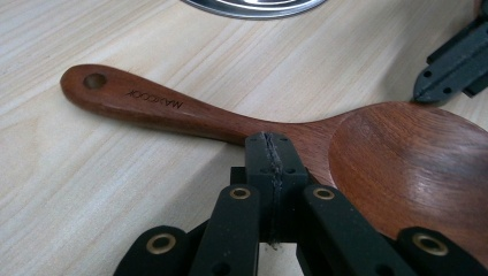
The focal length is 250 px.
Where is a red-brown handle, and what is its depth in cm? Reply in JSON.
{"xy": [104, 89], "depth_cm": 11.1}
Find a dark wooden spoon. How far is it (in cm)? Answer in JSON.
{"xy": [398, 152], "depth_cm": 11.7}
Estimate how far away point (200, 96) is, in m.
0.130
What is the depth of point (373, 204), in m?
0.107
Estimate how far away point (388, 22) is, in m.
0.165
